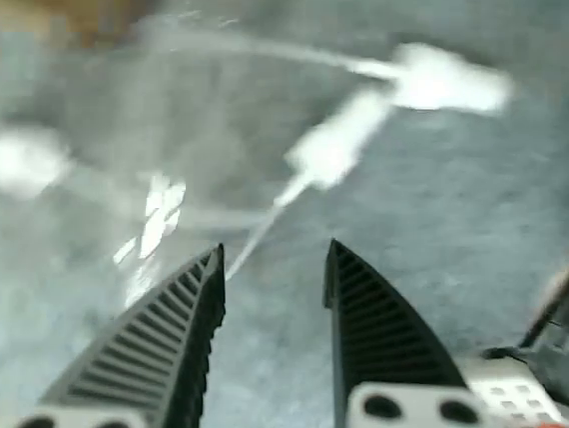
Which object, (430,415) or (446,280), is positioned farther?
(446,280)

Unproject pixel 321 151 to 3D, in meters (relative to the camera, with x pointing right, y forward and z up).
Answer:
(0.015, 0.185, 0.025)

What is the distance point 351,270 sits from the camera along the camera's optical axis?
116 millimetres

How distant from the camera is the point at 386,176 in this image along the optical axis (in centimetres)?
18.8

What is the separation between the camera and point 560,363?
0.712 ft

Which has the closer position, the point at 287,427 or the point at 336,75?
the point at 336,75

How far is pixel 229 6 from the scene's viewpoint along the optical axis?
169mm

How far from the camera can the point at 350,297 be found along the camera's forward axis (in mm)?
107

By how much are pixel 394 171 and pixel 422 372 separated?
0.114 meters

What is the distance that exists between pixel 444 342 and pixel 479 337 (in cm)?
1.6

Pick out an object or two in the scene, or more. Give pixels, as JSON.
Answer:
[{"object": "clear bottle", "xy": [170, 203]}]

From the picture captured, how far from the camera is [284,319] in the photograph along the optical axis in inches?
8.49

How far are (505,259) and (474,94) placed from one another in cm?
7.4

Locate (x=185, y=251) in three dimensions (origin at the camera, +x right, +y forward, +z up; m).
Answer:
(-0.045, 0.205, -0.017)

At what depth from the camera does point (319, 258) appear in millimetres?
202

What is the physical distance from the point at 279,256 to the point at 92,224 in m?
0.086

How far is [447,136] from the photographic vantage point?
0.594 ft

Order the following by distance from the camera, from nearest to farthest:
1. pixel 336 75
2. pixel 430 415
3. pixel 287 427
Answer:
pixel 430 415 → pixel 336 75 → pixel 287 427
